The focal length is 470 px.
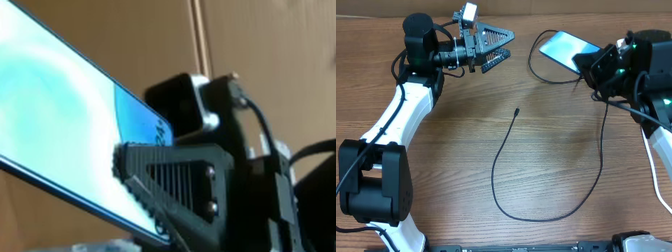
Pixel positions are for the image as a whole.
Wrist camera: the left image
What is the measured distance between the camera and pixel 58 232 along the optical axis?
1003 mm

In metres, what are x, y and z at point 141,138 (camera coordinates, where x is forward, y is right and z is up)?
(0.262, -0.016, -0.007)

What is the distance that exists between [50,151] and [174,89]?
0.484ft

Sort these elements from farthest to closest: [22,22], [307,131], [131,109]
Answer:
[307,131] → [131,109] → [22,22]

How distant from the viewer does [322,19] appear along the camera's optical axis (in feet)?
3.005

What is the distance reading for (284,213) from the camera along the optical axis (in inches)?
10.94

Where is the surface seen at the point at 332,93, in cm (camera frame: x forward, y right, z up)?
(96.9, 31.1, 6.4)

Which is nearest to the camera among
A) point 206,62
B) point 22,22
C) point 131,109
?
point 22,22

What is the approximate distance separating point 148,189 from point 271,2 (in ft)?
2.403

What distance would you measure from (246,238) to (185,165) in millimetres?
50

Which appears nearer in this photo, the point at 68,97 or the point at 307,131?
the point at 68,97

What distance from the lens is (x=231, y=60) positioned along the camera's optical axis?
0.923 m

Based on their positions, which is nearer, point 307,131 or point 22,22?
point 22,22

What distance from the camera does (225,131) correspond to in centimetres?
31.9

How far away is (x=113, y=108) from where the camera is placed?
0.247 m

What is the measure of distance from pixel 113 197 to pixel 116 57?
2.271 ft

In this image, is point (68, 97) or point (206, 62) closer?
point (68, 97)

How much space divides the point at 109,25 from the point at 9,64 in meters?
0.705

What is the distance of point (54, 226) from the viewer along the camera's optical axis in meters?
0.997

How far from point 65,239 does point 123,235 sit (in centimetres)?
12.6

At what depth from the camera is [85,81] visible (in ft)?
0.761

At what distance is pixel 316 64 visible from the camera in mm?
945

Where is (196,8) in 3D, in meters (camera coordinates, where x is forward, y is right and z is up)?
(0.881, 0.049, 0.218)
